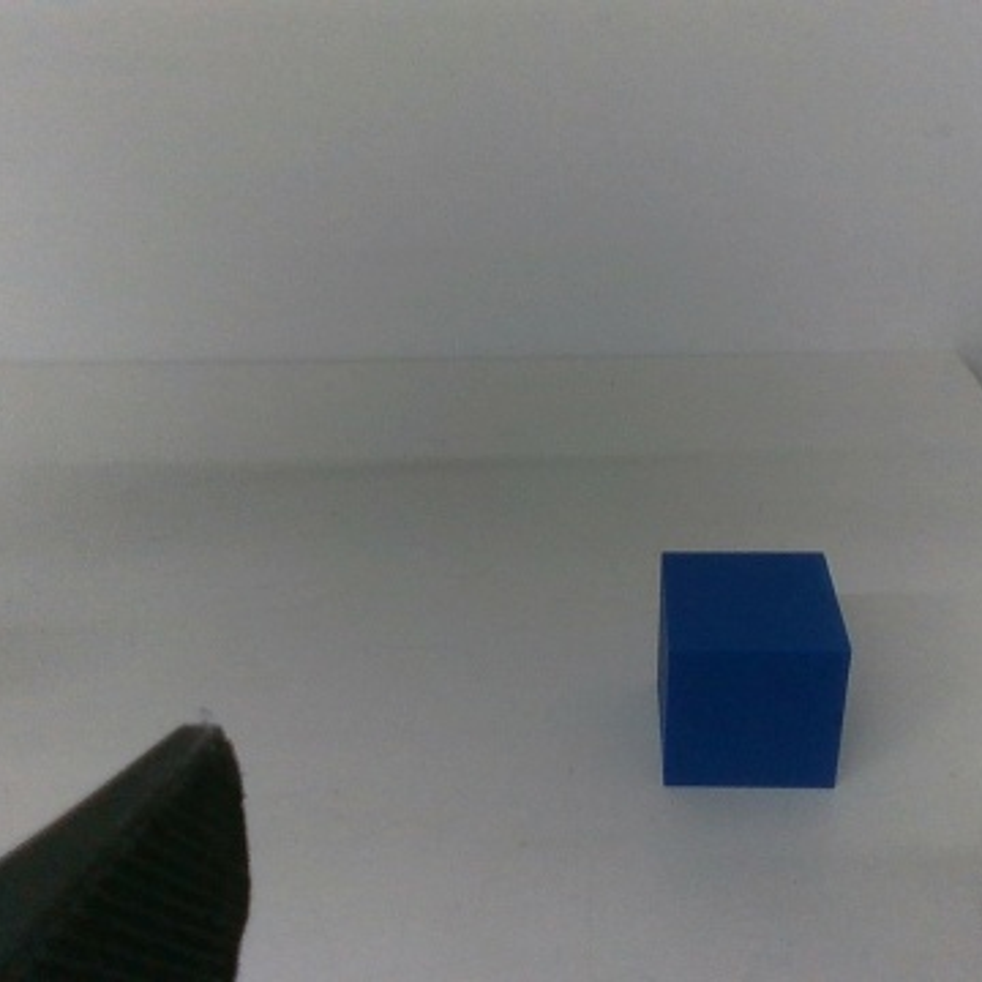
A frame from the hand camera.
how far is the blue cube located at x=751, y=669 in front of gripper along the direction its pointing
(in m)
around 0.196 meters
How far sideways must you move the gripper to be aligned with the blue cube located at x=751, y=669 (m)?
0.045 meters to the right
